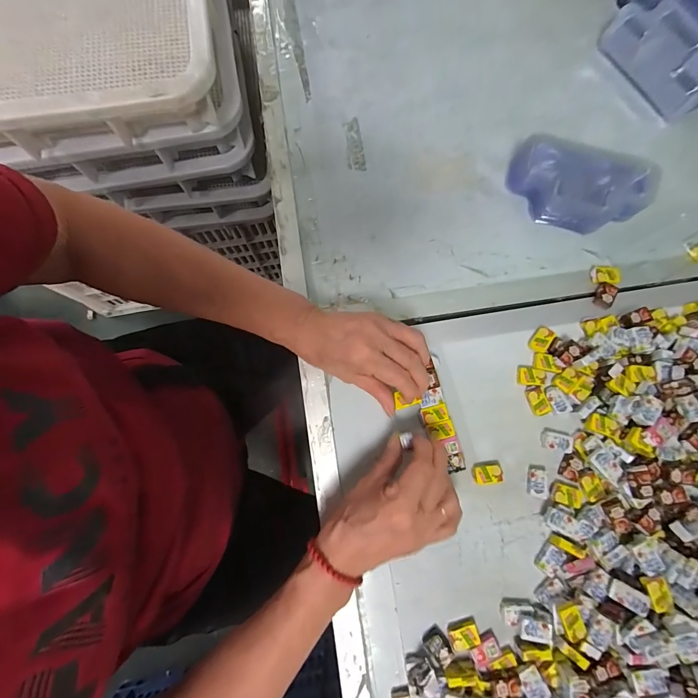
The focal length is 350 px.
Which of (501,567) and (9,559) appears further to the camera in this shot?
(501,567)

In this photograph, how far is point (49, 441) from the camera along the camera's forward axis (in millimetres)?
191

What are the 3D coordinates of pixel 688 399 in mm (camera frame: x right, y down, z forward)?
(328, 49, 343)

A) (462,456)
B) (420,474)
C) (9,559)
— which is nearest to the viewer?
(9,559)

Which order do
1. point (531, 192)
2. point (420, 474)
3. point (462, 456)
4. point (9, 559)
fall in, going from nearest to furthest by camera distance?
point (9, 559)
point (420, 474)
point (462, 456)
point (531, 192)

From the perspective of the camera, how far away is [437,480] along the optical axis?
28.6 centimetres

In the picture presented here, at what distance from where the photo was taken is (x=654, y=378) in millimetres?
353

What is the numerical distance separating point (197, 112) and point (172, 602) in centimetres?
50.1

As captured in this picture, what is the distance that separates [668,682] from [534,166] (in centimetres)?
48.5

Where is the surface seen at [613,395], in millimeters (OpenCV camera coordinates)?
(264, 47, 355)

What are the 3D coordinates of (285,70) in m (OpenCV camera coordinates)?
(-0.080, -0.351, 0.447)

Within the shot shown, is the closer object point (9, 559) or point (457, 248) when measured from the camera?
point (9, 559)

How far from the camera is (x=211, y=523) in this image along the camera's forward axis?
1.107ft

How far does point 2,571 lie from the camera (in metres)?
0.16

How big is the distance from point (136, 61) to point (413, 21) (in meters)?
0.35

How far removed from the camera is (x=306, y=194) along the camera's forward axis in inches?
16.07

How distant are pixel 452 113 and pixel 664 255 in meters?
0.30

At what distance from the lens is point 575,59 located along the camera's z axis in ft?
1.50

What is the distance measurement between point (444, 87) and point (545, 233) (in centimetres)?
22.8

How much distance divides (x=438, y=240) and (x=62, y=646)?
42.6 cm

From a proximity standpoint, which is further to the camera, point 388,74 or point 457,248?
point 388,74

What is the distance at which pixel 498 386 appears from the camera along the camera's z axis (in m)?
0.37

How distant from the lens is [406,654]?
0.32m
